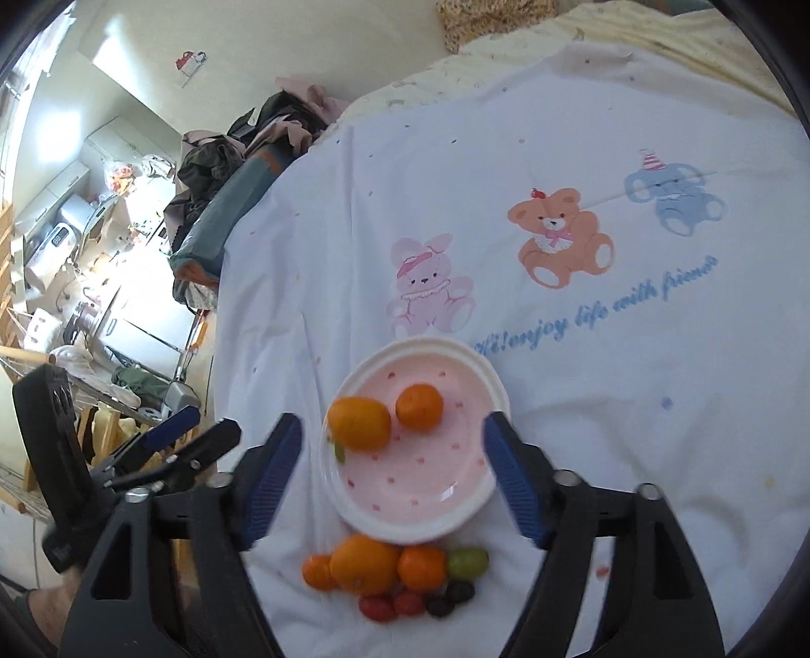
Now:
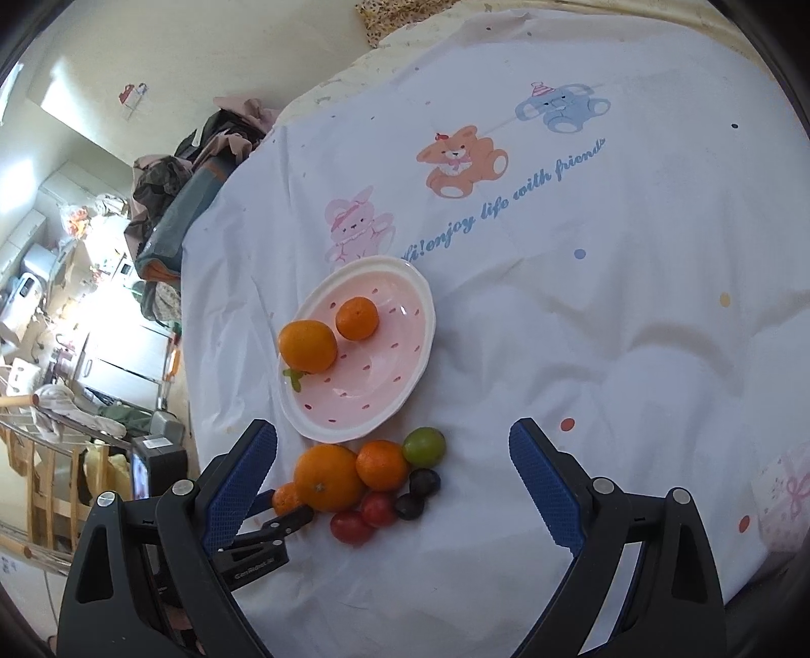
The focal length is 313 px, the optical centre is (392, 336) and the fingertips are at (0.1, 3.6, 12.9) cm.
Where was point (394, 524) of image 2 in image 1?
[421, 615]
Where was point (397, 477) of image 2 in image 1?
[435, 582]
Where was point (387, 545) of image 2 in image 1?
[411, 629]
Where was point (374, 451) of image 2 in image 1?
[417, 555]
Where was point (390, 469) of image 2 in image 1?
[429, 574]
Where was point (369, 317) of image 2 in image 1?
[433, 410]
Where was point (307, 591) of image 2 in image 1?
[323, 647]
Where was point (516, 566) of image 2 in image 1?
out of view
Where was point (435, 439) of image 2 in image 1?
[479, 559]
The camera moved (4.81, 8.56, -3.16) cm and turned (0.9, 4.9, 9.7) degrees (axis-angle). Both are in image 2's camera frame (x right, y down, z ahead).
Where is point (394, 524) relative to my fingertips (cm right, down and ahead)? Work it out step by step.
Same point in image 1: (421, 615)
Lens distortion: too large to triangulate
Estimated depth ~ 21.8 cm
Right of the camera ~ 0.1 cm
Down from the camera ~ 15.0 cm
Offset = (right, down, depth) - fingertips = (0.1, 15.0, 21.8) - (0.1, 3.6, 12.9) = (0.0, 11.4, 8.9) cm
Between the fingers? no
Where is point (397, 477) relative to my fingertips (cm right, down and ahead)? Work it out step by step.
Same point in image 1: (435, 582)
Lens distortion: too large to triangulate
Estimated depth ~ 22.0 cm
Right of the camera ~ 0.4 cm
Down from the camera ~ 10.6 cm
Offset = (right, down, depth) - fingertips = (0.4, 10.6, 22.0) - (0.1, 3.6, 12.9) = (0.3, 7.0, 9.1) cm
Between the fingers? no
